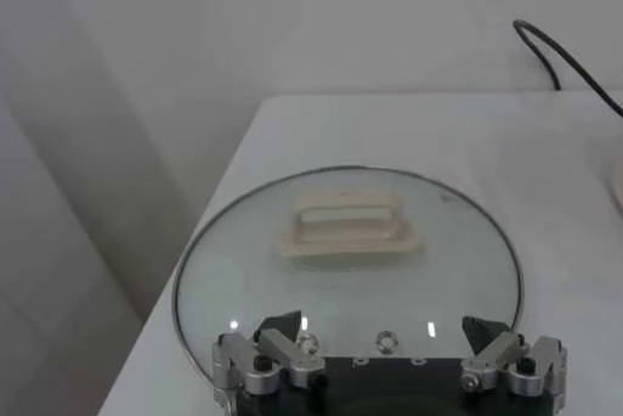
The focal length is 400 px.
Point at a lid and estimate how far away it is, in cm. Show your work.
Position in the image: (279, 258)
Edge pixels: (177, 278), (512, 253)
Apparent size = sqrt((512 - 177)**2 + (278 - 253)**2) = 336 px
True size ~ 28.1 cm
Depth = focal length * true size / apparent size = 400 * 28.1 / 336 = 33.5 cm
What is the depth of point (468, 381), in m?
0.149
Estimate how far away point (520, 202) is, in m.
0.404
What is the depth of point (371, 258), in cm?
33.8
